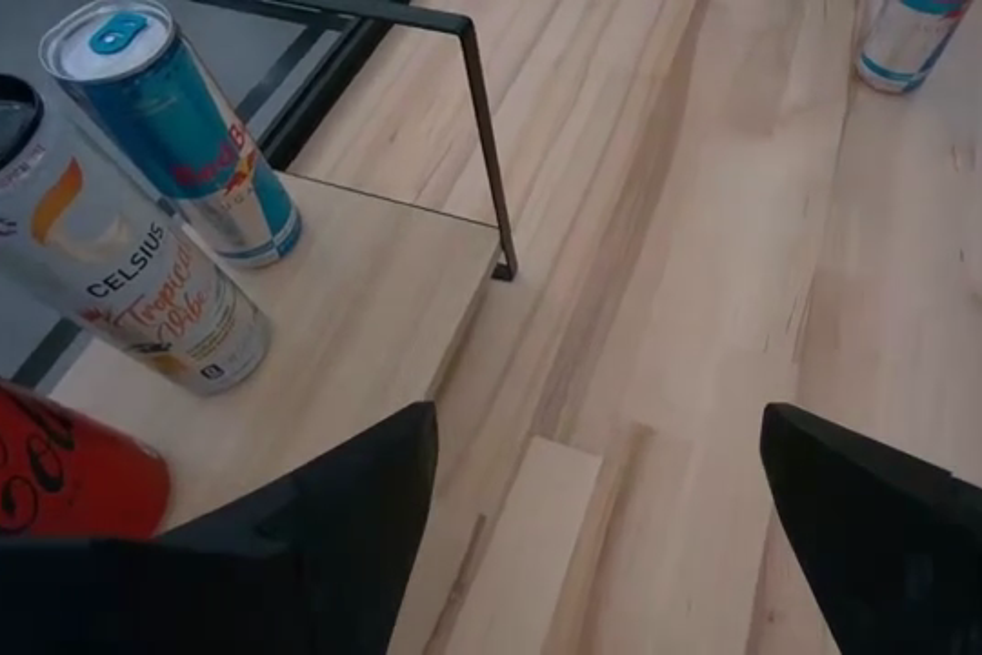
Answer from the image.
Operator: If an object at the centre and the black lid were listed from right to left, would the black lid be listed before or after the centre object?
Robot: After
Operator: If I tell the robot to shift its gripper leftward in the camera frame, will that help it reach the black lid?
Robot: Yes
